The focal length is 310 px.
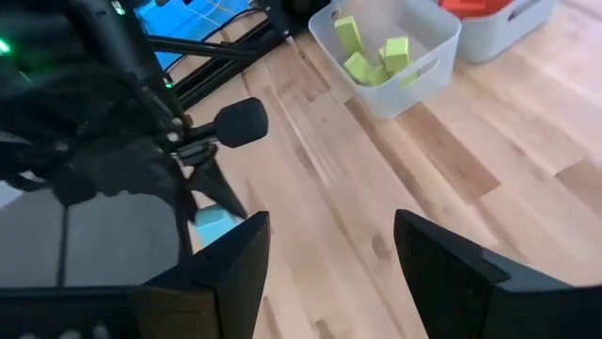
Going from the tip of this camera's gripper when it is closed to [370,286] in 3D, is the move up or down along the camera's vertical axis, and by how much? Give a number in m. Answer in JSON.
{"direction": "down", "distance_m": 0.113}

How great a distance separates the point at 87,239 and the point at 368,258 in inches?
89.24

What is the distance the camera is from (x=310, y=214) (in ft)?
1.368

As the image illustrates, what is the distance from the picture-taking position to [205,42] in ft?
1.843

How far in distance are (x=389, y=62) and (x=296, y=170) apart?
20.0 centimetres

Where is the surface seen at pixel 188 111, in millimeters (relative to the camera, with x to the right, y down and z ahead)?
(-249, -123, 639)

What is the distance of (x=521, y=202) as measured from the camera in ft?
1.065

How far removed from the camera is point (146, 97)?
0.237 m

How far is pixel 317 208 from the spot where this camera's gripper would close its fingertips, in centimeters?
31.0

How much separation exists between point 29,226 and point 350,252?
9.716ft

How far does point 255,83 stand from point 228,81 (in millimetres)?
74

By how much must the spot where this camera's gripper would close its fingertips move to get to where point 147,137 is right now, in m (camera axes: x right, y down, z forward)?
(-0.140, -0.045, 0.135)

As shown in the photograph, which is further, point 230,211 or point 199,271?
point 230,211

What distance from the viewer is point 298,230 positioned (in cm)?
41.4

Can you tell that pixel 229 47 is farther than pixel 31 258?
No

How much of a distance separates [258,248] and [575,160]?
0.382m

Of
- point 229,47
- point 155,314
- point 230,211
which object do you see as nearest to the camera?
point 155,314

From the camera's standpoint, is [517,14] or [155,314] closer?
[155,314]

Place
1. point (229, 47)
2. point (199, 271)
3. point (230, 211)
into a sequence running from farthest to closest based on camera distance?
point (229, 47) > point (230, 211) > point (199, 271)

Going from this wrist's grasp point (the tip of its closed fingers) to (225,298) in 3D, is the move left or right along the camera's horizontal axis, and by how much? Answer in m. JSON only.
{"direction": "left", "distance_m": 0.028}

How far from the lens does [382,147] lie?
0.421 m

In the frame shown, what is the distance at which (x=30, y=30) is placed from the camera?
0.184 meters

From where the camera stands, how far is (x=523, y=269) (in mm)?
64

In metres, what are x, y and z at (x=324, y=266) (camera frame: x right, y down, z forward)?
(0.021, 0.118, 0.377)

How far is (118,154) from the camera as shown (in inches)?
9.35

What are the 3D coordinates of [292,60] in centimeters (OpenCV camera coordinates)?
(-2.9, -20.7, 57.8)

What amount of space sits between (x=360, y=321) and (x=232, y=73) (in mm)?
510
